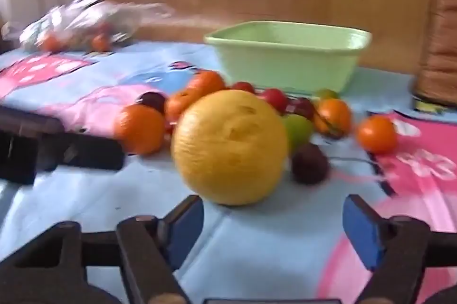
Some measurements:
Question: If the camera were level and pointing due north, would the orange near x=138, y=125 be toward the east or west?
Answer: west

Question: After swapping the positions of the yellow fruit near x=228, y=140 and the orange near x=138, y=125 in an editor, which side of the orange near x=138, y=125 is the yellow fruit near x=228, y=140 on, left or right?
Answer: left

